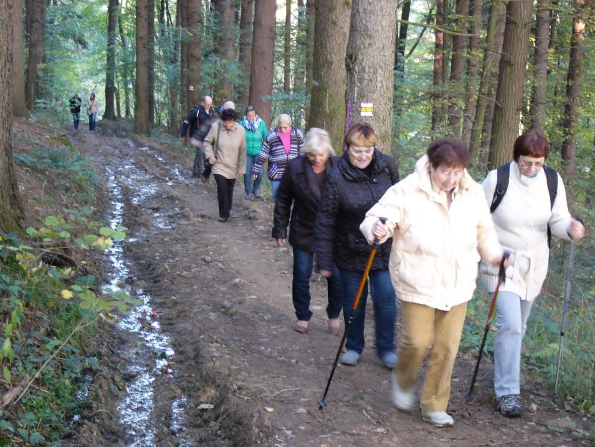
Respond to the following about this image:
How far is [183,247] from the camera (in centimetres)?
986

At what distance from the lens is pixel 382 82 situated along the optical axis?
7648mm

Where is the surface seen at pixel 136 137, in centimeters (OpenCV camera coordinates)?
(-649, -345, 2530)

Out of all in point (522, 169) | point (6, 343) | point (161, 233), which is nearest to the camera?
point (6, 343)

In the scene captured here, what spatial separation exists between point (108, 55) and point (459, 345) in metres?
33.1

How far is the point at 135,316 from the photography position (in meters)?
7.20

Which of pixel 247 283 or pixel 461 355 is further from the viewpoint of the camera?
pixel 247 283

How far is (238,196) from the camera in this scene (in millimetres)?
14445

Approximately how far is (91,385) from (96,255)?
4.38 m

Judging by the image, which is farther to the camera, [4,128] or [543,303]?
[543,303]

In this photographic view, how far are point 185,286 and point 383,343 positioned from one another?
3.27 m

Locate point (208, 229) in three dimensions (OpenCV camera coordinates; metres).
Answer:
(-1.59, 0.11, 11.24)

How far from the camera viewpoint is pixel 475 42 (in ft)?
58.5

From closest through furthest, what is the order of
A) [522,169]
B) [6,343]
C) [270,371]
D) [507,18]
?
[6,343] → [522,169] → [270,371] → [507,18]

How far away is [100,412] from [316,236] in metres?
2.24

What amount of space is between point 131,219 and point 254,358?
6.39 meters

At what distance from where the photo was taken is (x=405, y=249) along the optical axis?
439cm

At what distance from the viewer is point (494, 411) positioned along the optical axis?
498cm

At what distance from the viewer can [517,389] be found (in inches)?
191

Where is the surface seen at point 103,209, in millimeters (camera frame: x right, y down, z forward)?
(-3786, -276, 12234)

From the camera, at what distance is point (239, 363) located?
5820 mm

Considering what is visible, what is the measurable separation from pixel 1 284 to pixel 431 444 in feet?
12.4

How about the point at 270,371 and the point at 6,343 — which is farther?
the point at 270,371
